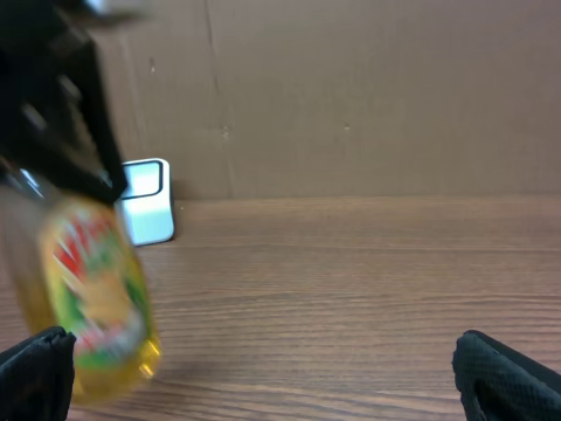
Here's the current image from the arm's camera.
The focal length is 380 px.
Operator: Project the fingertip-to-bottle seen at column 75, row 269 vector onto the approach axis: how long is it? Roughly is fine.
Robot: Close to 79 millimetres.
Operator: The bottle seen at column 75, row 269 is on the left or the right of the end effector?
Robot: Looks like left.
